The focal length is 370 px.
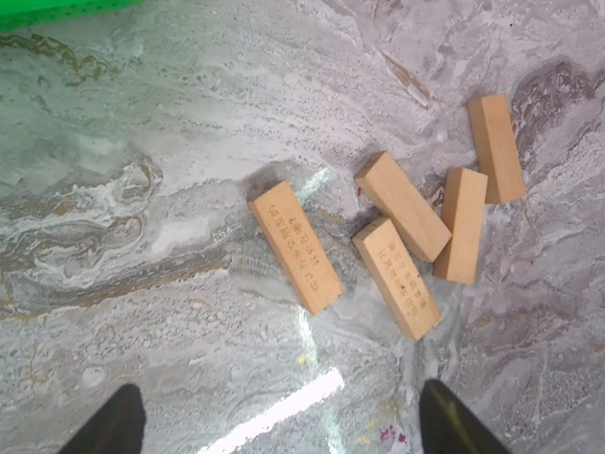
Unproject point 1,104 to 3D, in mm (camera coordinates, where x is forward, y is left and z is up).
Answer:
(175, 152, 58)

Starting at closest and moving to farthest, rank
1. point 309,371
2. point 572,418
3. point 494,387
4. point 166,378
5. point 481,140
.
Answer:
point 166,378
point 309,371
point 481,140
point 494,387
point 572,418

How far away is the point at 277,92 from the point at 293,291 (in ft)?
0.387

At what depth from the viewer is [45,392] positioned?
190 millimetres

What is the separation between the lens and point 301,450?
0.806 feet

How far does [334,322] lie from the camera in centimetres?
25.2

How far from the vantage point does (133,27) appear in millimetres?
195

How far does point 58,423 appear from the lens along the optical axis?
0.193 m

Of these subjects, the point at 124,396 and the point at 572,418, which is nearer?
the point at 124,396

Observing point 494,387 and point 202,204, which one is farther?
point 494,387

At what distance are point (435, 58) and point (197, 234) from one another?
20.9 centimetres

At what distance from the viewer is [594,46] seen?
13.30 inches

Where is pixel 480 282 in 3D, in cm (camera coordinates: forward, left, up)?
(29.7, -13.5, -3.8)

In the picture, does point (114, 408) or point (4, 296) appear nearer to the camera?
point (114, 408)

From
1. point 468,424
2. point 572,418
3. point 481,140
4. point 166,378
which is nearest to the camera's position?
point 468,424

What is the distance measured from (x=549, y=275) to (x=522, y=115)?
126mm

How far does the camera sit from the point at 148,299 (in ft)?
0.676

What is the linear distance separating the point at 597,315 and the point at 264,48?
0.352m

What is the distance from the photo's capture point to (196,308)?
21.6cm

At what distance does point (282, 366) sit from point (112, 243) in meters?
0.122

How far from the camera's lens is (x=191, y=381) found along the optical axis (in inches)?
8.55

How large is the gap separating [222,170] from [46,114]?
9.5cm

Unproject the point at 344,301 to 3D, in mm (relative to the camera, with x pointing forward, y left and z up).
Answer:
(254, -27, -45)
